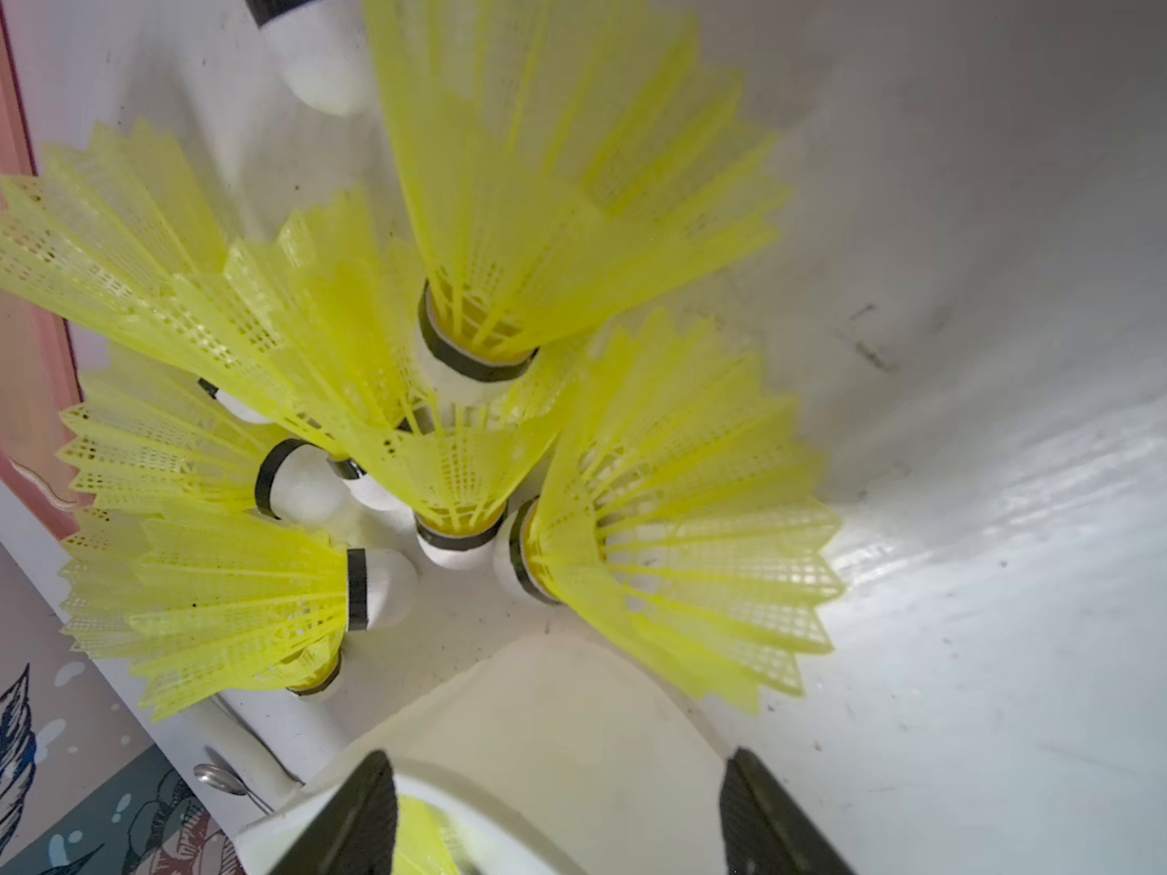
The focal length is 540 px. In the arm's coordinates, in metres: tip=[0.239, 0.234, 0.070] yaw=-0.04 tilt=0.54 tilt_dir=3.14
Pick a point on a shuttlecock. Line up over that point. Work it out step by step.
Shuttlecock: pixel (675, 531)
Going straight down, the gripper lands at: (672, 579)
Error right in the image ≈ 0.002 m
Error up in the image ≈ 0.022 m
Image right, in the arm's axes = (cos(yaw), sin(yaw)) = (cos(-0.04), sin(-0.04)) = (0.999, -0.040)
Image up, in the arm's axes = (-sin(yaw), cos(yaw)) = (0.040, 0.999)
Move = error right × image right + error up × image up = 0.002 × (0.999, -0.040) + 0.022 × (0.040, 0.999) = (0.003, 0.022) m
Target = tip + move = (0.239, 0.234) + (0.003, 0.022) = (0.242, 0.256) m
Distance to move = √(0.003² + 0.022²) = 0.022 m
Already lined up (within 0.02 m)? 0.022 ≥ 0.02, so no
